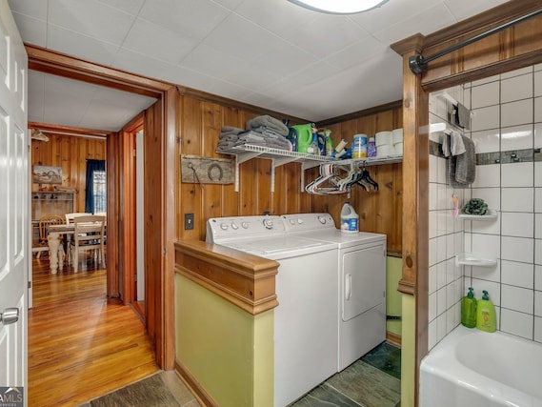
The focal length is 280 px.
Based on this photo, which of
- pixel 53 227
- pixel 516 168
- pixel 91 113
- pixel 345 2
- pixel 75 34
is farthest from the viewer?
pixel 53 227

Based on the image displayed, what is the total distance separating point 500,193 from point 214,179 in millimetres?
1964

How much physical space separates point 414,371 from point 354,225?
118 centimetres

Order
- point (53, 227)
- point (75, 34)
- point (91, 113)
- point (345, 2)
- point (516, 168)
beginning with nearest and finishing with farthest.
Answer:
point (345, 2), point (75, 34), point (516, 168), point (91, 113), point (53, 227)

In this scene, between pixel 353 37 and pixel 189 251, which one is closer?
pixel 353 37

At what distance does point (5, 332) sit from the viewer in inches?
39.1

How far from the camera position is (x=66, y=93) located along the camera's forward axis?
208 cm

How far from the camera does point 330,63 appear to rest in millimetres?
1633

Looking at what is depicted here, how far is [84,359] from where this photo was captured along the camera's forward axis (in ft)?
6.94

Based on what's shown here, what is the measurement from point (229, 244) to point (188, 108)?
1.04m

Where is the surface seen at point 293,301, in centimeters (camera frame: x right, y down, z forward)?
(13, 56, 160)

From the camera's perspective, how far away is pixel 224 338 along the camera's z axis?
152 centimetres

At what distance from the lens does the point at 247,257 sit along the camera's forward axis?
1462 millimetres

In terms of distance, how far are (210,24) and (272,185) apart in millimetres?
1493

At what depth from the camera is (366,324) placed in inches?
84.2

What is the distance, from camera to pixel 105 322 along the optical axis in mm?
2726

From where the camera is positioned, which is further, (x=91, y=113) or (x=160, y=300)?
(x=91, y=113)

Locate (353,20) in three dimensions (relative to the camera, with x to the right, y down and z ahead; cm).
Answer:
(36, -79, 123)

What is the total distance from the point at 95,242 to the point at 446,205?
5.33 meters

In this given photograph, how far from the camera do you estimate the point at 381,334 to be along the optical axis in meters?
2.32

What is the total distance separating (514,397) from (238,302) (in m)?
1.29

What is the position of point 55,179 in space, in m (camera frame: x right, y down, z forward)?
(-4.45, -0.49, 5.76)
